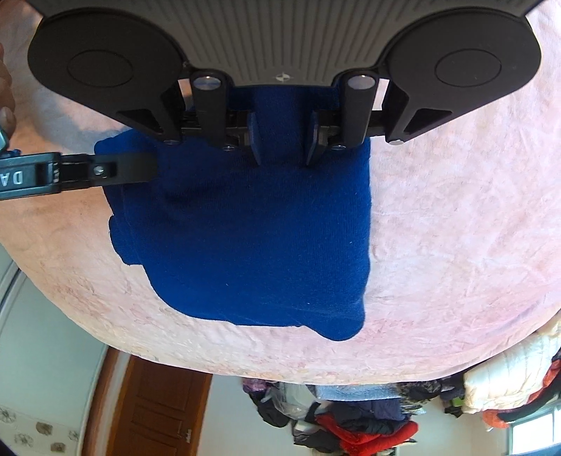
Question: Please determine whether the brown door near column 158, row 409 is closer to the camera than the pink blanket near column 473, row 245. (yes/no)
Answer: no

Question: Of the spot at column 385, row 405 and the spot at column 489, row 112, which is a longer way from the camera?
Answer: the spot at column 385, row 405

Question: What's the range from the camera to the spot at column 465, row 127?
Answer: around 133 mm

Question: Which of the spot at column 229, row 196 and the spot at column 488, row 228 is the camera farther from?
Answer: the spot at column 488, row 228

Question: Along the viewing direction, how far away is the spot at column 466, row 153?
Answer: around 144 mm

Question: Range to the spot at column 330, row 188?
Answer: around 133 mm

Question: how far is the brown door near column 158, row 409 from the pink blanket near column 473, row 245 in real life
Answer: around 2524 mm

